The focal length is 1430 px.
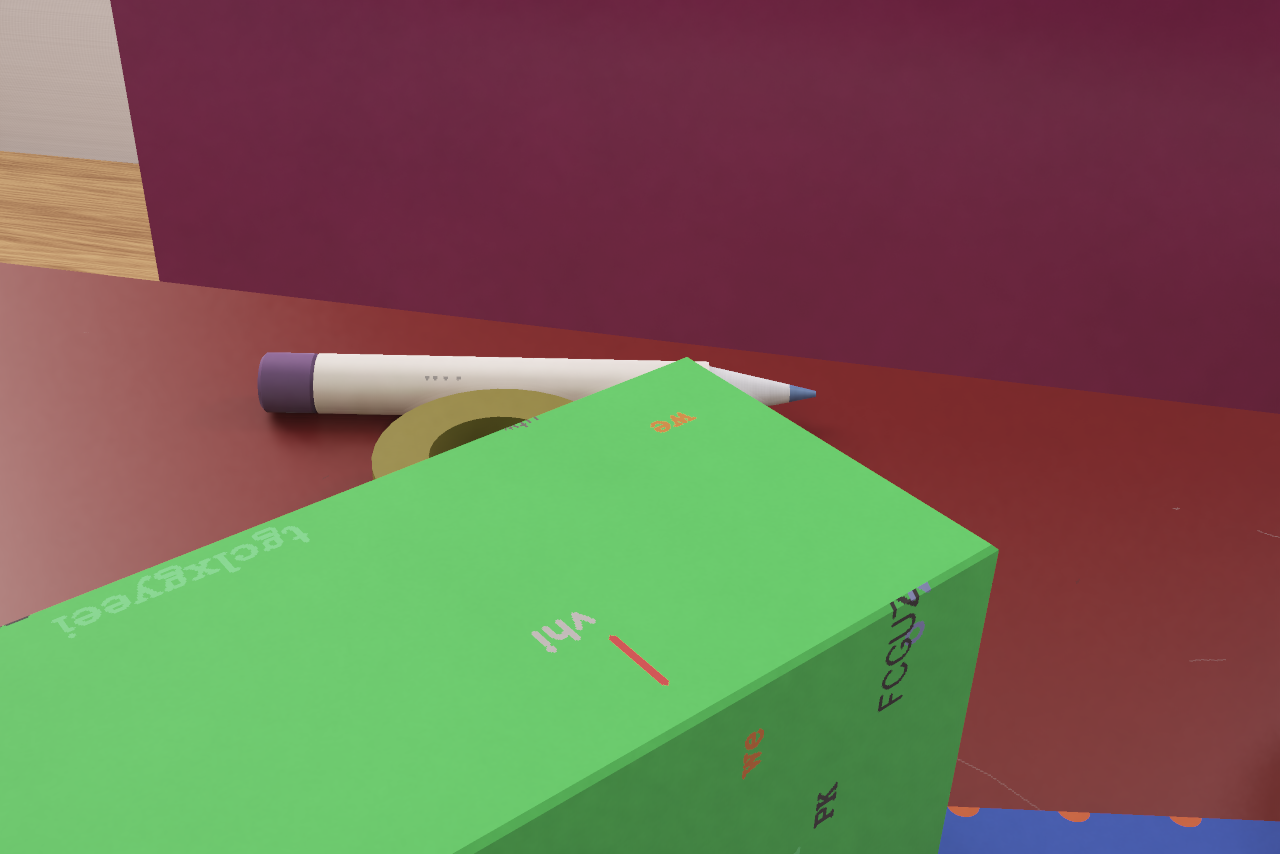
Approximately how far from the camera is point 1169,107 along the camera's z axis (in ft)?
1.910

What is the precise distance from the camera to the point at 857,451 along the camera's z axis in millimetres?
373

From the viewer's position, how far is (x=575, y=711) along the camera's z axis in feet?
0.557

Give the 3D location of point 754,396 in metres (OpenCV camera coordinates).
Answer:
(0.030, -0.008, 0.377)

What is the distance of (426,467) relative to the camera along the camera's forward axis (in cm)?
21.2

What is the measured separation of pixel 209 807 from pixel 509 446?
7.7cm

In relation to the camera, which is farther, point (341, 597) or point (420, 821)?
point (341, 597)

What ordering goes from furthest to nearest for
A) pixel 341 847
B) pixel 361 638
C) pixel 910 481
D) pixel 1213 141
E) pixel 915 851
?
pixel 1213 141
pixel 910 481
pixel 915 851
pixel 361 638
pixel 341 847

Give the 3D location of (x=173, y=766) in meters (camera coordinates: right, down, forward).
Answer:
(-0.053, 0.038, 0.161)

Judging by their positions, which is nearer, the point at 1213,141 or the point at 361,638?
the point at 361,638

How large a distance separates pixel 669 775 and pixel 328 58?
1.758 feet

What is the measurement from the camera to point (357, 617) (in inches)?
7.21

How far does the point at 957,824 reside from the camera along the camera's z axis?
26.3 centimetres

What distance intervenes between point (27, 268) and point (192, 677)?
1.046ft

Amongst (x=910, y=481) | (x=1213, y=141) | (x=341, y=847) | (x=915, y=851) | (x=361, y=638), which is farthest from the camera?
(x=1213, y=141)

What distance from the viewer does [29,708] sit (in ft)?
0.551

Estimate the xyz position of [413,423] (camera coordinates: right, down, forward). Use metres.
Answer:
(-0.054, -0.001, 0.344)

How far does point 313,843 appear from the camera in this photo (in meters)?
0.152

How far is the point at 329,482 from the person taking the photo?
1.165 ft

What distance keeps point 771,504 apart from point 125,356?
0.260 m

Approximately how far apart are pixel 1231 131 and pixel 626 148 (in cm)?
25.3

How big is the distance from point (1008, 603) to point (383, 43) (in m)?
0.425
